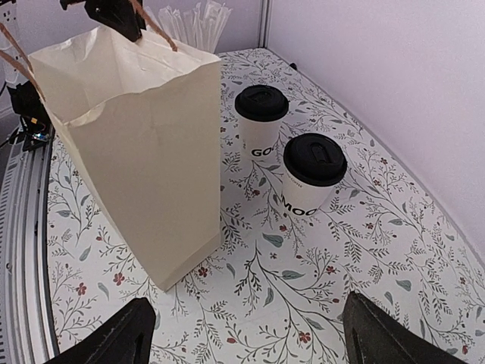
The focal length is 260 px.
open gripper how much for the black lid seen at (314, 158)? 8.7cm
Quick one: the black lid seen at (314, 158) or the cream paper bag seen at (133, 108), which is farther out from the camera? The black lid
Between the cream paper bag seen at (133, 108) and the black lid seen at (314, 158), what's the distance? 23.6cm
